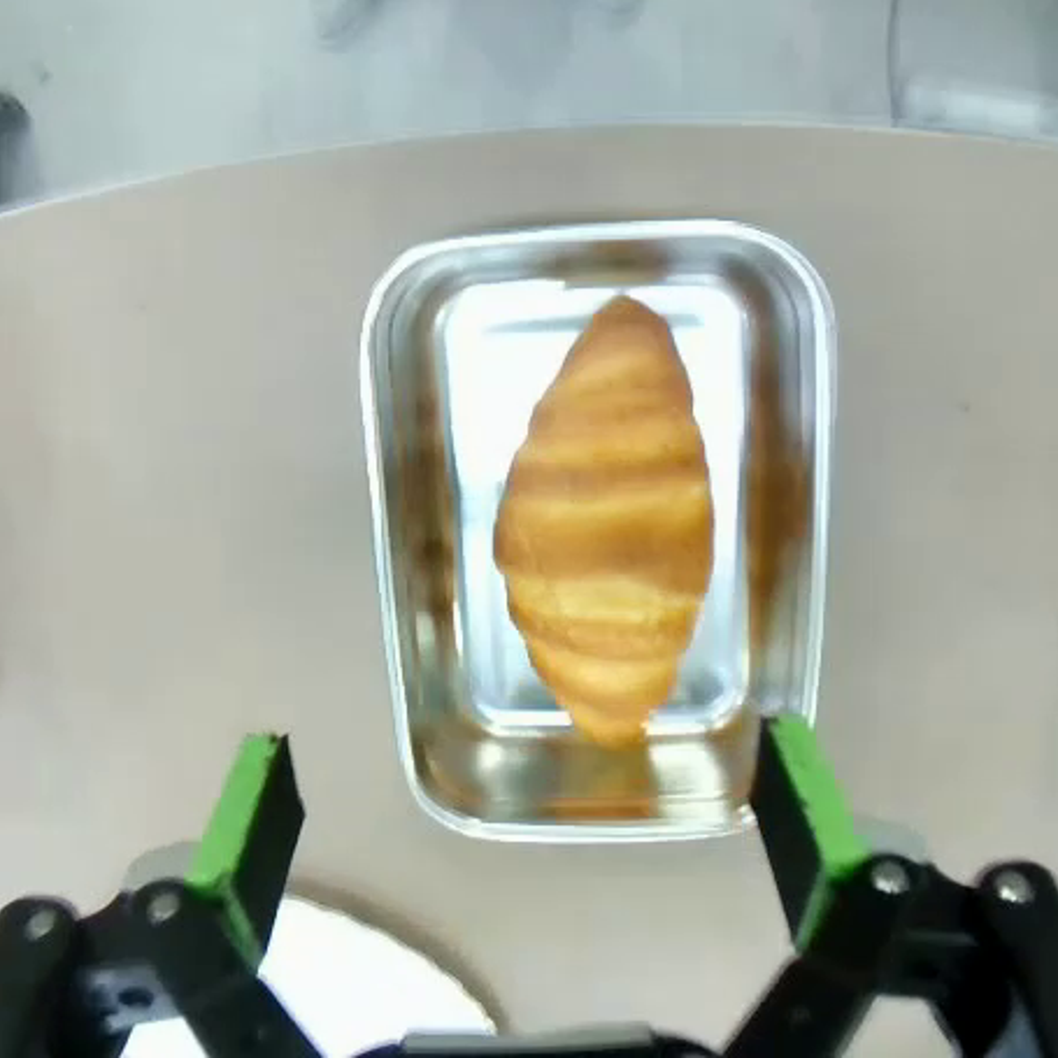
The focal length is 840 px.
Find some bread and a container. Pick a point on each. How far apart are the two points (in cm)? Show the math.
Bread: pixel (610, 552), depth: about 23.2 cm
Container: pixel (401, 526), depth: about 24.0 cm
Offset in the image plane: about 5.9 cm
Depth offset = 24.0 - 23.2 = 0.8 cm
Total distance = sqrt(offset in the image plane^2 + depth offset^2) = sqrt(5.9^2 + 0.8^2) = 6.0 cm
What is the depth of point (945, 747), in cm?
28.9
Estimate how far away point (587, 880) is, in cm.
31.8
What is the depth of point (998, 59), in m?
0.876
